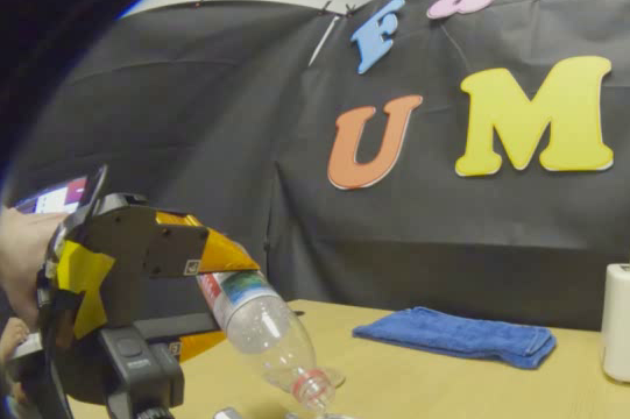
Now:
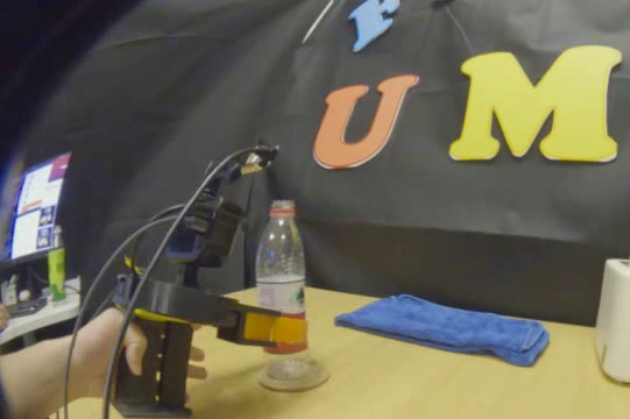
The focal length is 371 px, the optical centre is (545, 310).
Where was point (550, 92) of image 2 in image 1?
[545, 105]
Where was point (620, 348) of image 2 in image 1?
[617, 349]
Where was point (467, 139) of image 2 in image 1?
[471, 155]
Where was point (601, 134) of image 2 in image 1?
[597, 143]
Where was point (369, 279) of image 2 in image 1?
[386, 294]
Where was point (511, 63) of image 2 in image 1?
[507, 78]
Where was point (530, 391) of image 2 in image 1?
[533, 393]
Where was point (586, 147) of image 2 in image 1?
[583, 156]
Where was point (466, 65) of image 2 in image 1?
[465, 83]
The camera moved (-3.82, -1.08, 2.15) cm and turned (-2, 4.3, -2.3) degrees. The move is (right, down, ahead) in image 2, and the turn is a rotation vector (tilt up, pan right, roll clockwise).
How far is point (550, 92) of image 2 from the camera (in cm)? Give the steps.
Same point in image 1: (545, 105)
Lens distortion: too large to triangulate
Depth ≈ 62.8 cm
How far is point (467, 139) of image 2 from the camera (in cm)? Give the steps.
Same point in image 1: (471, 155)
Lens distortion: too large to triangulate
Depth ≈ 69.9 cm
